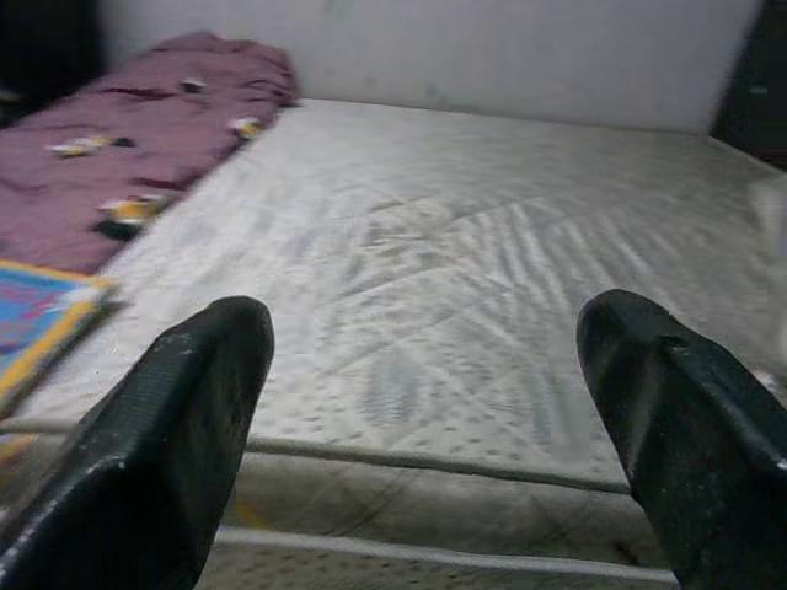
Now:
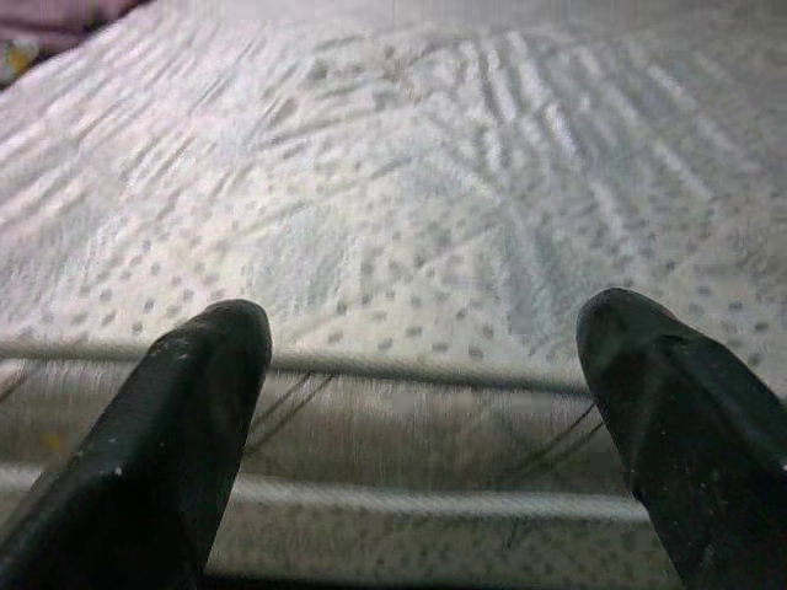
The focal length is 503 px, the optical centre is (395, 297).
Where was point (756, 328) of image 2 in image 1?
hidden
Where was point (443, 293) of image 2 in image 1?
[489, 415]
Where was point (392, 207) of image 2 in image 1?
[447, 350]
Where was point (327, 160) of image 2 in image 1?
[395, 309]
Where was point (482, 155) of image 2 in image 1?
[504, 312]
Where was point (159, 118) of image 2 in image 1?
[264, 266]
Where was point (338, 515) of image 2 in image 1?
[416, 571]
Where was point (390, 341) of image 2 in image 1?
[458, 447]
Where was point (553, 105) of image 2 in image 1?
[553, 271]
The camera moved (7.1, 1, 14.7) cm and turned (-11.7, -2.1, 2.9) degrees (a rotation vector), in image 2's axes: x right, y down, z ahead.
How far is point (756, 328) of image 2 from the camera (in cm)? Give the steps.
In image 1: hidden, so can't triangulate
Estimated depth ≈ 26.6 cm
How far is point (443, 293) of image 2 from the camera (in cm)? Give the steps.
In image 1: (489, 415)
Lens distortion: small
Corrected for the turn = (489, 415) rotated by (11.7, 2.1, -2.9) degrees = (509, 305)
Parallax in x = 509 - 443 = 66 px
Pixels from centre = 509 - 395 = 114 px
Depth = (focal length * move right - pixels from centre * move ahead) / parallax = (503 * 7.1 - 114 * 14.7) / 66 = (3571.3 - 1675.8) / 66 = 1895.5 / 66 = 28.7 cm
